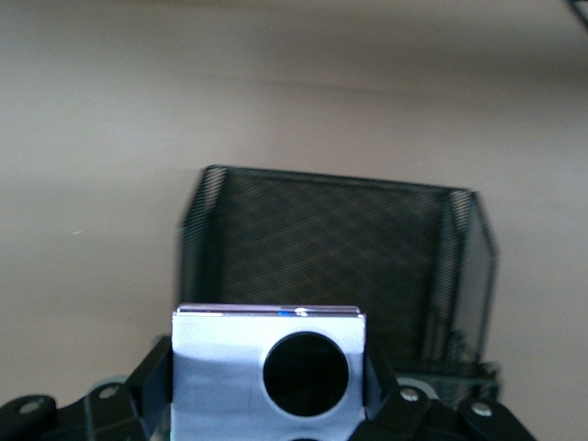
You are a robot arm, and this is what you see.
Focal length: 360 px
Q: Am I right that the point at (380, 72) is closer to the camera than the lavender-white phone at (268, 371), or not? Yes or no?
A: no
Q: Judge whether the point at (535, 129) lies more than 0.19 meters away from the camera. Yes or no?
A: yes
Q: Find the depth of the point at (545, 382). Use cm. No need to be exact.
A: 41 centimeters
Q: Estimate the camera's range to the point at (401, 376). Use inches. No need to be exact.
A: 10 inches
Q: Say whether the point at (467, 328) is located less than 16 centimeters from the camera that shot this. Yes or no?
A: no
